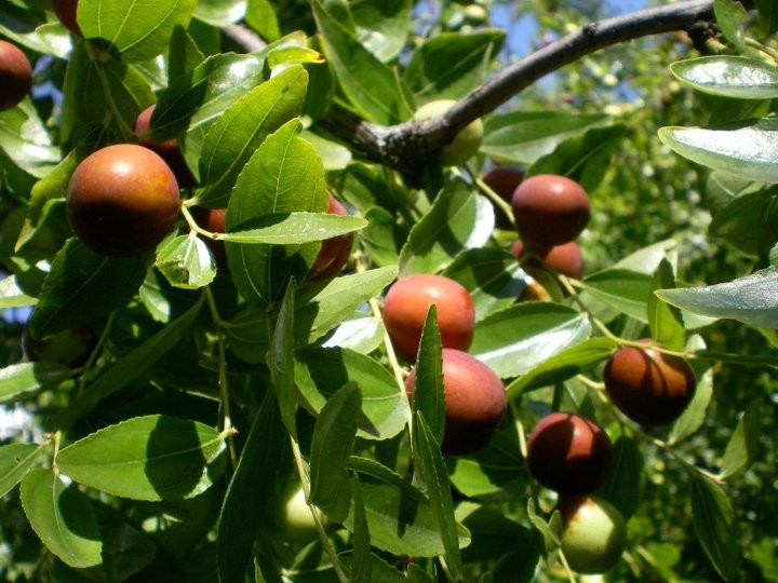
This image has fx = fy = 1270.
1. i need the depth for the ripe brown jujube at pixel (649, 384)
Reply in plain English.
It's about 35.7 cm away.
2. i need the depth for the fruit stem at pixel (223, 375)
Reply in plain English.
It's about 32.3 cm away.
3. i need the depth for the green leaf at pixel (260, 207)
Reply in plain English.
It's about 29.4 cm away.
